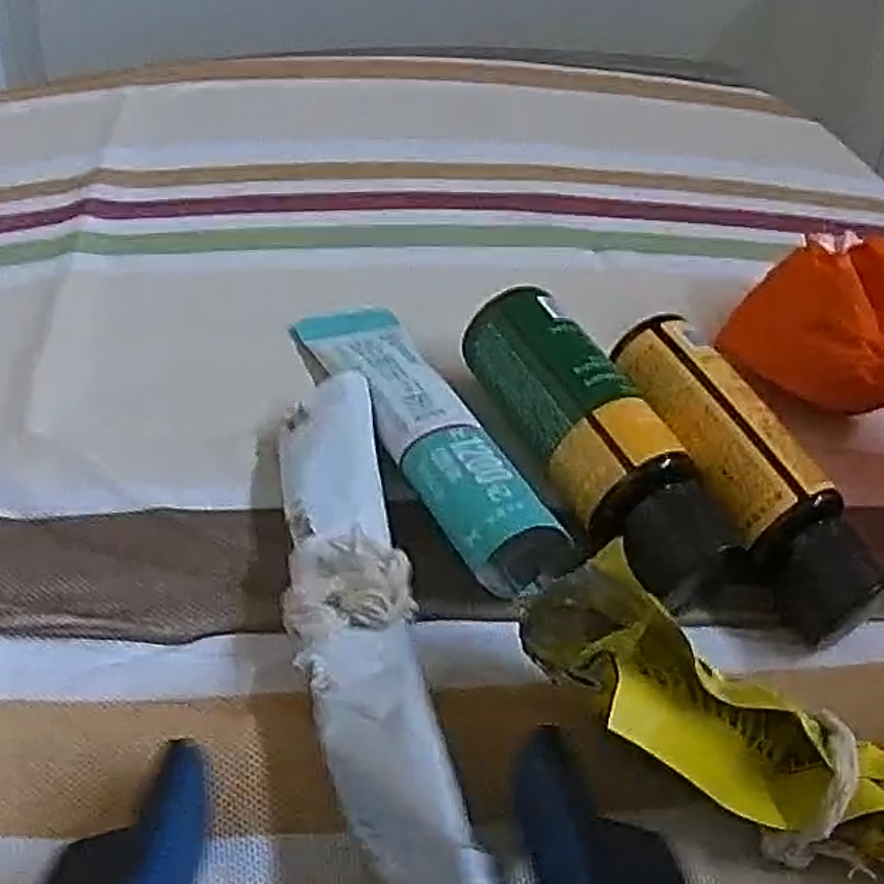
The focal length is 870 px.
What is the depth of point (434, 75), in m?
0.301
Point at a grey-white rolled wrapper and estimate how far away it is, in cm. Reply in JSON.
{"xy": [372, 671], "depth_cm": 12.1}
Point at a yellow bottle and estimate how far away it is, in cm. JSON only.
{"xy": [730, 461], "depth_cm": 14.6}
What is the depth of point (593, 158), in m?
0.258
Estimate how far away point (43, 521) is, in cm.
15.5
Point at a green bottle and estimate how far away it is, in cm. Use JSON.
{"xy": [562, 418], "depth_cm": 15.1}
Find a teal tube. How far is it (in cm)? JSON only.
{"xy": [448, 469], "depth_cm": 14.8}
